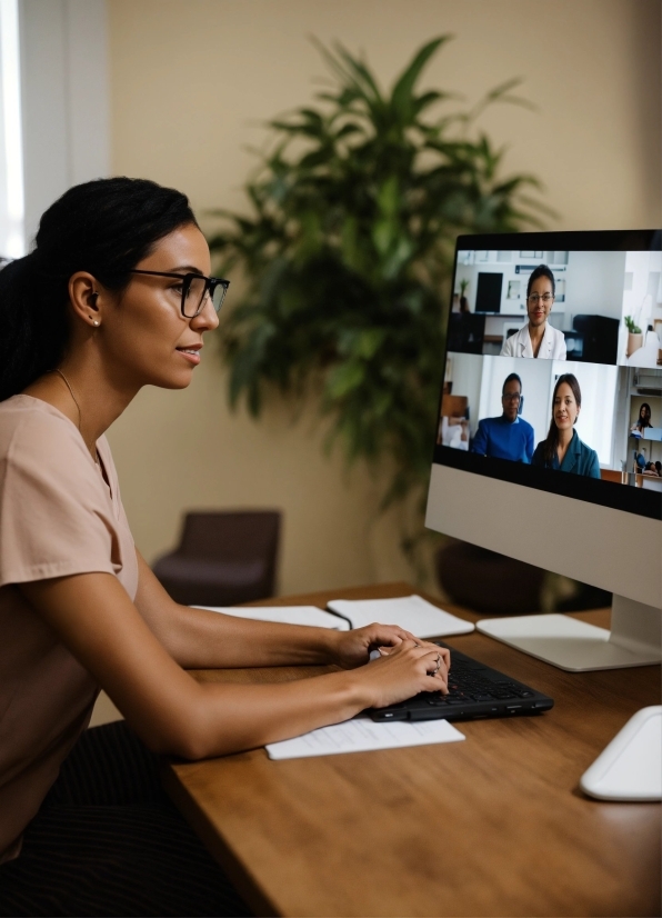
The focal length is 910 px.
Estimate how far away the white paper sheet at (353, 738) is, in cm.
104.6
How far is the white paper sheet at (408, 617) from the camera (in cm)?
152.9
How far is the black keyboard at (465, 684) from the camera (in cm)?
113.0
